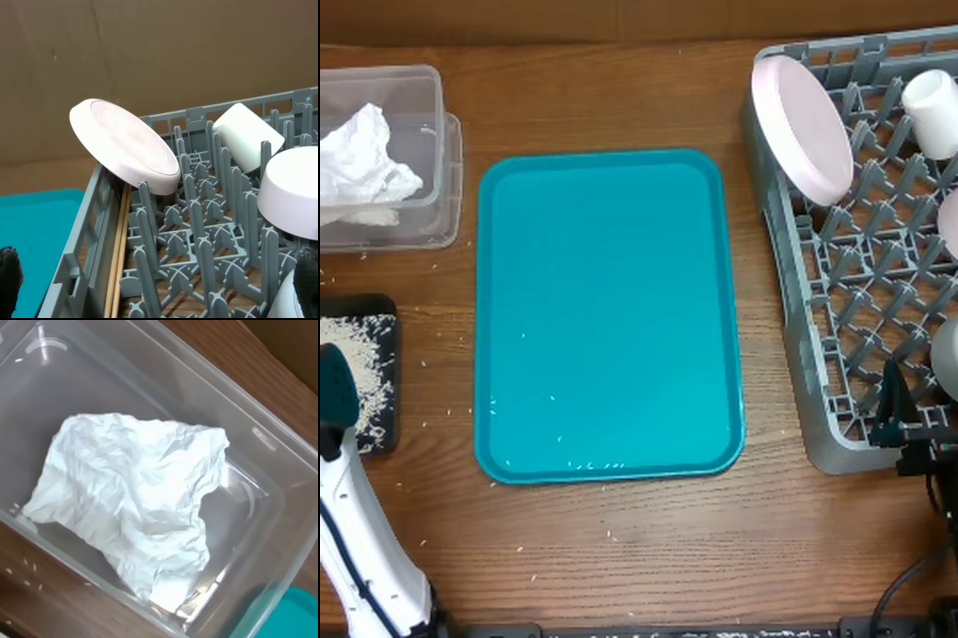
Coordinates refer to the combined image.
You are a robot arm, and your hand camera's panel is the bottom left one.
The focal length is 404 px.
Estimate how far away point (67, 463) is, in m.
0.345
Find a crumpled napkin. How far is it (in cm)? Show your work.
Location: (134, 486)
Edges: (46, 455), (205, 524)
Apparent span = √((205 − 46)² + (524 − 455)²) = 173 px
Real span ≈ 15.1 cm
Distance from the camera = focal length × real span / apparent span = 404 × 15.1 / 173 = 35.3 cm
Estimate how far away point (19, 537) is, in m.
0.376
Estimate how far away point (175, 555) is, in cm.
35.2
